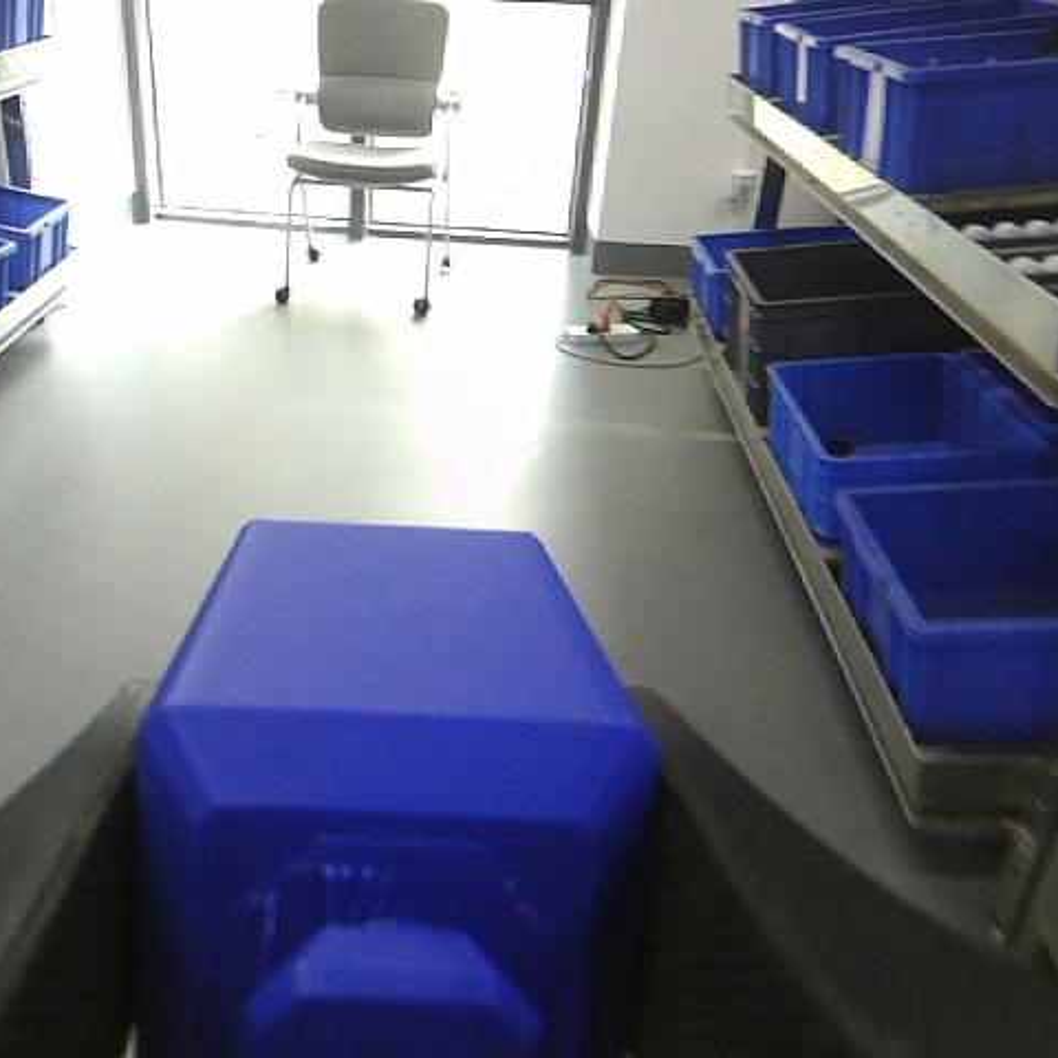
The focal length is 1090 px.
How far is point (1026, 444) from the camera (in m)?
1.648
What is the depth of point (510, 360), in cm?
300.2
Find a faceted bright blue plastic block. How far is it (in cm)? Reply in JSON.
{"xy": [400, 754], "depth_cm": 9.0}
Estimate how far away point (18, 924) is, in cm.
7.3
